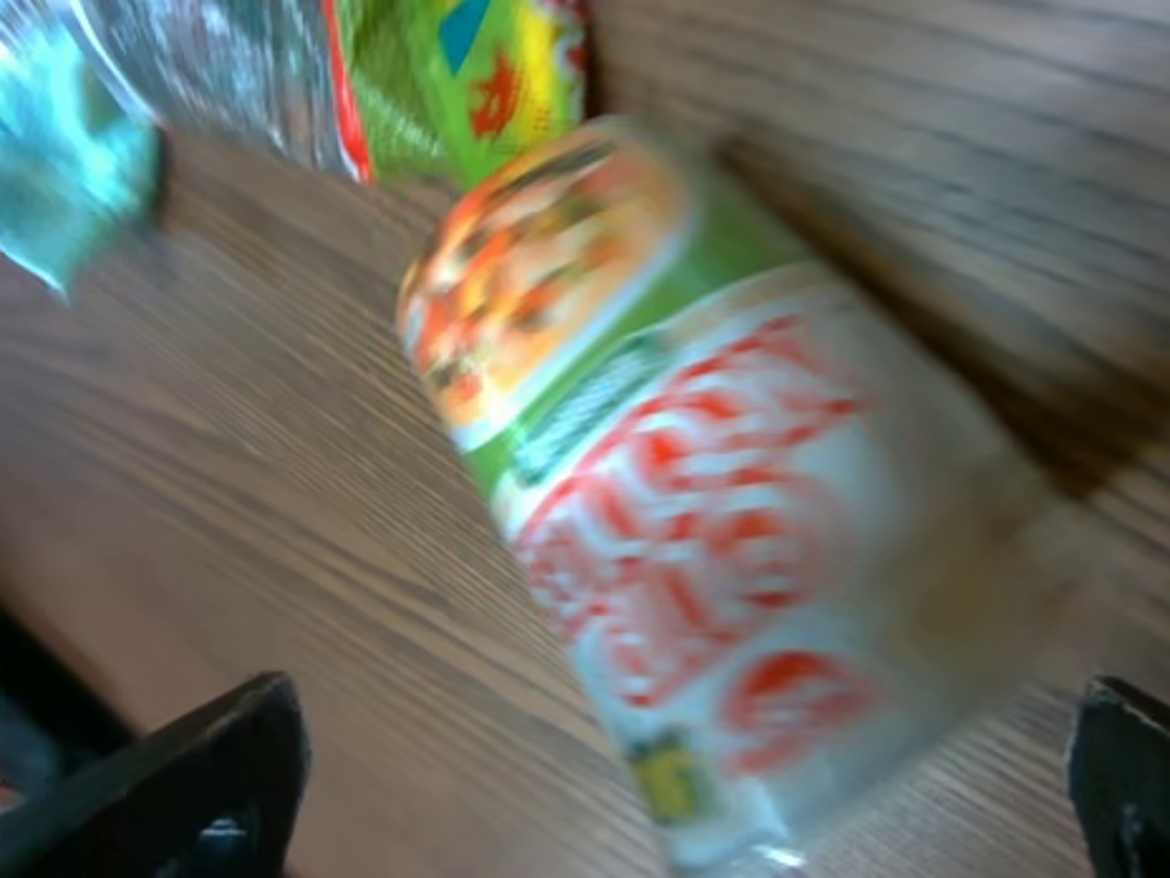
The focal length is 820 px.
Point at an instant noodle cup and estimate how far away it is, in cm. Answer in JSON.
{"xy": [767, 495], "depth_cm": 11.3}
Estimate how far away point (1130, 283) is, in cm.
14.8
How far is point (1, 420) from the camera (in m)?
0.384
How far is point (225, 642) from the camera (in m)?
0.337
